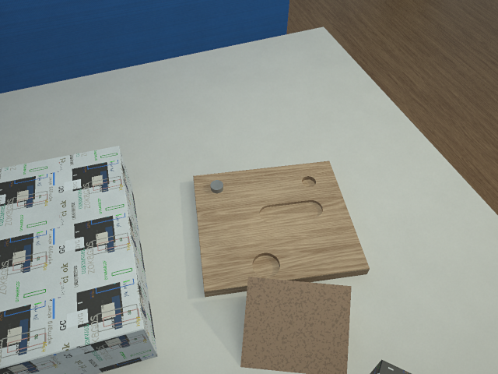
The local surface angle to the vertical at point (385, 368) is 90°.
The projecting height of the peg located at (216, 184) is 0.6cm.
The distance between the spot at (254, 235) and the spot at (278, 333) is 10.7cm.
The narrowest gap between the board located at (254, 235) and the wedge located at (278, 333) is 0.5cm.
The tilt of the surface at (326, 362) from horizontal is 31°.
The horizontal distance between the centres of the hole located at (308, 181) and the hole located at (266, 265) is 12.2cm.
